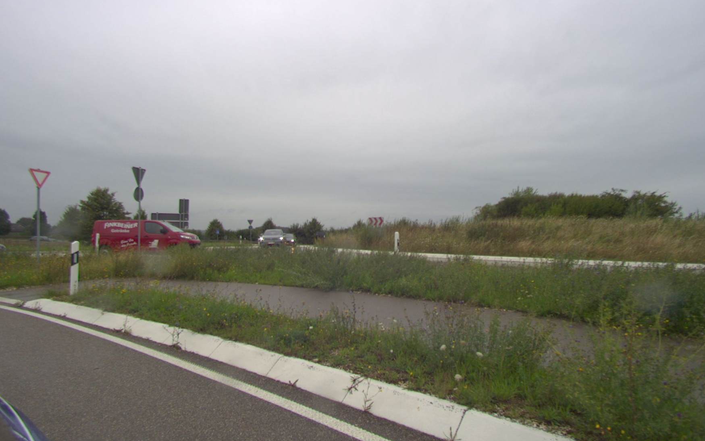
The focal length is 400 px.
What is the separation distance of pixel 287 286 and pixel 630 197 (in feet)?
111

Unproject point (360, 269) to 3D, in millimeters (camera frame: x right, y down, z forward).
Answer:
(171, 1112, 9373)

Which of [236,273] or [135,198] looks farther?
[135,198]

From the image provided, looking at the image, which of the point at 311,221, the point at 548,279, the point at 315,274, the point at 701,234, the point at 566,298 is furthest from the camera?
the point at 311,221

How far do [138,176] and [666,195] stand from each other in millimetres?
37645

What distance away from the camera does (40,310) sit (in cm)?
726

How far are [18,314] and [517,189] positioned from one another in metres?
44.0

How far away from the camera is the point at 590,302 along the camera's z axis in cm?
571

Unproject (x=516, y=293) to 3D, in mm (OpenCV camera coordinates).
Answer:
(2899, 1256, 7180)

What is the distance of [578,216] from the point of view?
31232 mm

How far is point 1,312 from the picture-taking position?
7270 millimetres

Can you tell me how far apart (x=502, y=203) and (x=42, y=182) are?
112 feet

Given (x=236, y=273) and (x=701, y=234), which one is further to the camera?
(x=701, y=234)

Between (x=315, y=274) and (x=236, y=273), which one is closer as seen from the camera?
(x=315, y=274)

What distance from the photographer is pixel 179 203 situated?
25.7 meters

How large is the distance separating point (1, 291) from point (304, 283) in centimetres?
756

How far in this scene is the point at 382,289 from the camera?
8.26 metres

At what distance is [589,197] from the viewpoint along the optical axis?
33.2 meters

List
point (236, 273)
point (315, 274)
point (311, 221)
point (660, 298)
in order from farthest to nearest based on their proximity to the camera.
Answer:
point (311, 221)
point (236, 273)
point (315, 274)
point (660, 298)

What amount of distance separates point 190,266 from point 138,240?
9591mm

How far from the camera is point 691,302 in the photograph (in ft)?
16.7

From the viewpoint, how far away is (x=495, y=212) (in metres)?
38.5

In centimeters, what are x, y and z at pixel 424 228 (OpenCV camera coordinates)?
(438, 49, 2460)
